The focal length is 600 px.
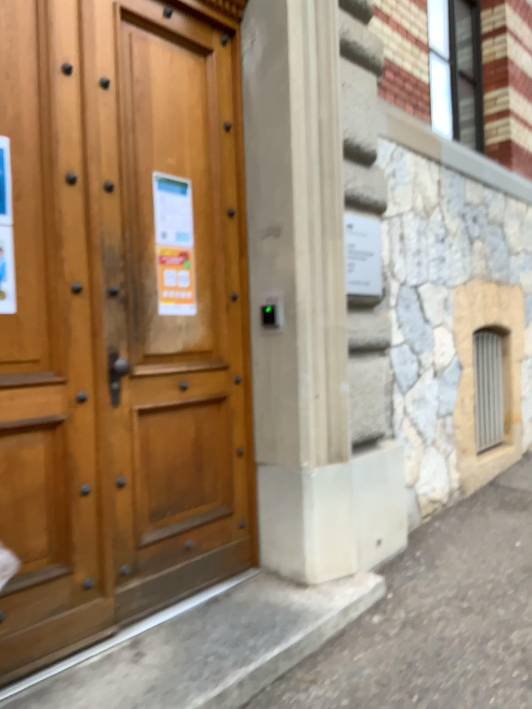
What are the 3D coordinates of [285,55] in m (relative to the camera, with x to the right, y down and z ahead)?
(0.10, -1.35, 2.78)

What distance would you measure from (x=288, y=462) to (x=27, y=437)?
3.94 feet

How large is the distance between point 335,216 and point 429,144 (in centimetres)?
151

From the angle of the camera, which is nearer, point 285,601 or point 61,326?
point 61,326

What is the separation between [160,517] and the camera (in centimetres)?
256

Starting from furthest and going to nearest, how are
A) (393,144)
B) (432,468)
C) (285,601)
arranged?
(432,468) > (393,144) > (285,601)

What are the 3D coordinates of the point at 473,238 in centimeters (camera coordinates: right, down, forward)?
(162, -84, 464)

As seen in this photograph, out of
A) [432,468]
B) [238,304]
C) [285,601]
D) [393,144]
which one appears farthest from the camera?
[432,468]

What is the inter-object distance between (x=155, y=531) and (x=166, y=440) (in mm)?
383

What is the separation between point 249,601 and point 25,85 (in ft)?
7.38

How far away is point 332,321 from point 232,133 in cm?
106

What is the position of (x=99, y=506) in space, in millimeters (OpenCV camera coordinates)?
(-638, 619, 2312)

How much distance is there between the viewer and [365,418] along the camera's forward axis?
3215 millimetres

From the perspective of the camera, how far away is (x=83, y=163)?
2264mm

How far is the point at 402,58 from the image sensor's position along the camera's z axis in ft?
12.9

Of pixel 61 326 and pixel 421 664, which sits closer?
pixel 61 326

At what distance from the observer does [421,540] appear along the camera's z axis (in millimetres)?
3564

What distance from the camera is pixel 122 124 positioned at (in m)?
2.42

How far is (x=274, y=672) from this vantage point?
227cm

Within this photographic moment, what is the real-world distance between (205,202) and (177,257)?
329 millimetres

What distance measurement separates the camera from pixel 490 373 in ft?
16.2

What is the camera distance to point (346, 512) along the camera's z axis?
2.96m

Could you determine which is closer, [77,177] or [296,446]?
[77,177]
